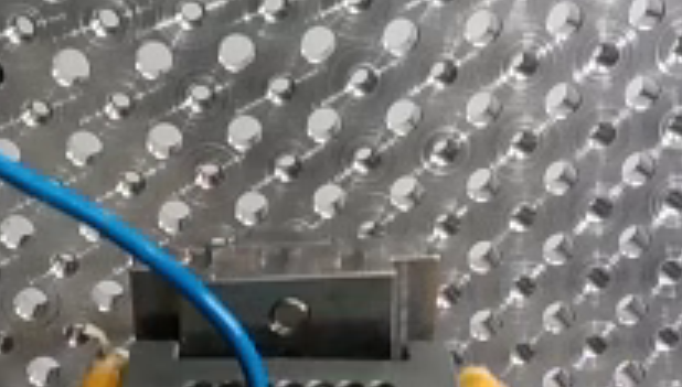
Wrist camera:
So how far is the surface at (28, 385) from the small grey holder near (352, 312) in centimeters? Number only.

15.9

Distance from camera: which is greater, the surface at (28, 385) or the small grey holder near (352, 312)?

surface at (28, 385)

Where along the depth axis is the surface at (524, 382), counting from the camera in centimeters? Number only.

27.7

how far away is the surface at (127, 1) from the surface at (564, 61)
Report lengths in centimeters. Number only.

10.7

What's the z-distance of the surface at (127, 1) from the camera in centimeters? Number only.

23.1

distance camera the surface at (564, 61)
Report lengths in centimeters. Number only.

25.2

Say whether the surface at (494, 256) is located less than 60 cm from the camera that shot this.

Yes.

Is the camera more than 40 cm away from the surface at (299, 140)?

No.

